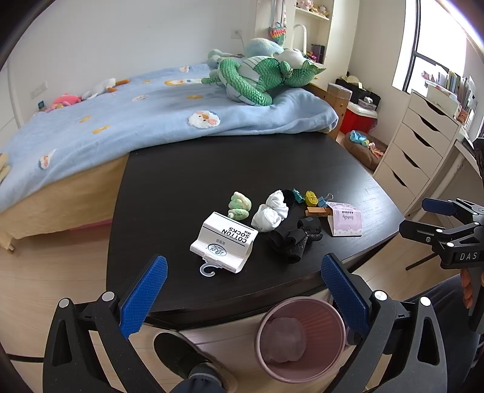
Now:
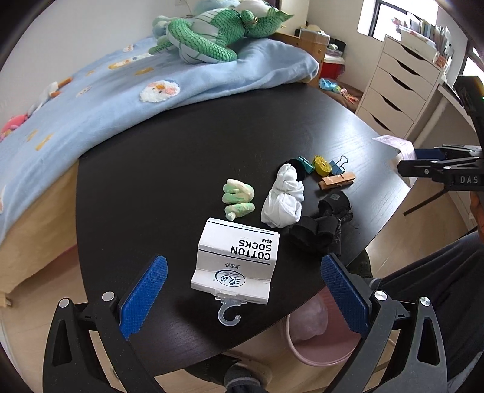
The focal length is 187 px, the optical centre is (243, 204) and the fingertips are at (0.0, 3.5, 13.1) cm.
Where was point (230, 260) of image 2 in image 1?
[220, 237]
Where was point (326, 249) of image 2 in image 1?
[289, 251]
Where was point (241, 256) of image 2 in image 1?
[228, 236]
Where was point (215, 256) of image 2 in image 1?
[211, 233]
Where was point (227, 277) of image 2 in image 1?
[215, 249]
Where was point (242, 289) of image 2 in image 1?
[222, 258]
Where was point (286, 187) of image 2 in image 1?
[272, 204]
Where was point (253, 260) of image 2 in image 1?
[234, 240]
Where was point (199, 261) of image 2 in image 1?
[200, 234]
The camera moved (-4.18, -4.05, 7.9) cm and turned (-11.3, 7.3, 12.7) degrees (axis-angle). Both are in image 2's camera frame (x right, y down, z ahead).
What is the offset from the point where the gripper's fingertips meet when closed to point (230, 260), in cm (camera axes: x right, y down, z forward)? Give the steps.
Same point in image 1: (220, 237)
Lens distortion: small
Corrected for the turn = (220, 237) rotated by (11.3, -7.3, -12.7) degrees = (200, 207)
Shift in y = 207 - 260 = -53 px
Pixels from centre = 207 - 204 = 3 px
Depth = (focal length * move down - pixels from centre * move ahead) / shift = (187 * (-4.05) - 3 * 7.9) / (-53) = (-757.35 - 23.7) / (-53) = -781.05 / (-53) = 14.7 cm
Right of the camera = (x - centre x) * depth / focal length = (230 - 243) * 14.7 / 187 = -1.0 cm
Down from the camera = (y - centre y) * depth / focal length = (260 - 204) * 14.7 / 187 = 4.4 cm
Offset = (right, down, depth) - fingertips = (-1.0, 4.4, 14.7) - (0.0, 3.5, 13.1) = (-1.0, 0.9, 1.6) cm
Would closing now pinch that exact spot? maybe
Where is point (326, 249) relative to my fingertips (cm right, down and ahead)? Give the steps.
Same point in image 1: (289, 251)
Lens distortion: too large to triangulate
Depth: about 15.9 cm
Right of the camera: about 7.8 cm
Down from the camera: about 4.2 cm
Offset = (right, down, depth) - fingertips = (7.8, 4.2, 15.9) - (0.0, 3.5, 13.1) = (7.8, 0.7, 2.8) cm
Would closing now pinch that exact spot? no
